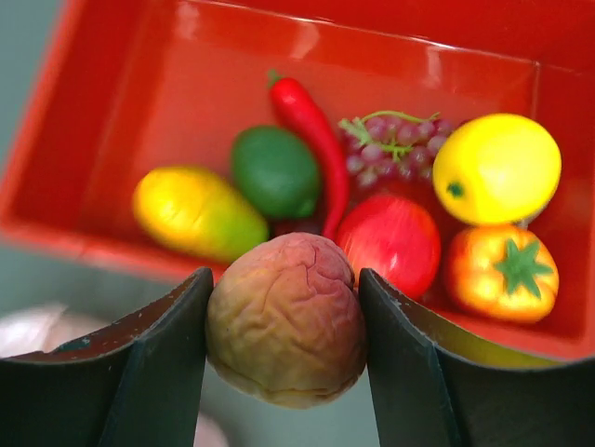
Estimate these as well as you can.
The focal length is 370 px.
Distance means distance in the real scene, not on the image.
The spot at column 212, row 151 and the spot at column 183, row 267 are 13.0 cm apart.
The z-distance from the camera to the spot at column 459, row 272 is 27.0 cm.
The spot at column 86, row 24 lies at a distance from the spot at column 459, row 272 of about 35.7 cm.
In camera coordinates, the spot at column 183, row 267 has a depth of 25.0 cm.
The spot at column 332, row 288 and the spot at column 368, row 138 sit about 20.8 cm from each other.
Along the camera's viewing axis, the spot at column 332, row 288 is 11.8 cm out.
The photo places the spot at column 86, row 24 at a depth of 29.6 cm.
Looking through the camera, the spot at column 212, row 151 is about 33.6 cm away.
